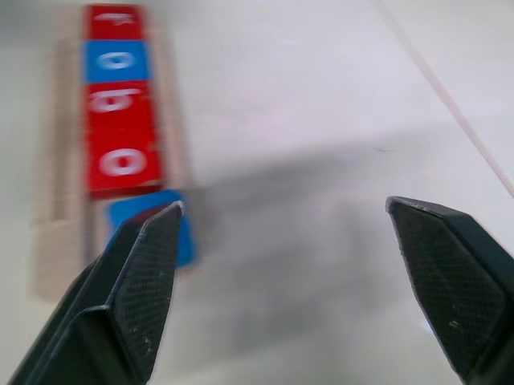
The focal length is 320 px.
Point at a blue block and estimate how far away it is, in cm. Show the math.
Position in the image: (113, 60)
Edges: (85, 61), (147, 61)
Apparent size = 147 - 85 = 62 px
Real size ≈ 3.1 cm
Distance from the camera = focal length · real size / apparent size = 320 · 3.1 / 62 = 16.0 cm
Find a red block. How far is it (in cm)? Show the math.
Position in the image: (109, 22)
Edges: (85, 21), (142, 22)
Apparent size = √((142 - 85)² + (22 - 21)²) = 57 px
Real size ≈ 3.1 cm
Distance from the camera = focal length · real size / apparent size = 320 · 3.1 / 57 = 17.4 cm
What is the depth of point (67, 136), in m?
0.147
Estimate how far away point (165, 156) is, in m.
0.151
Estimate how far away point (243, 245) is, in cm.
14.1
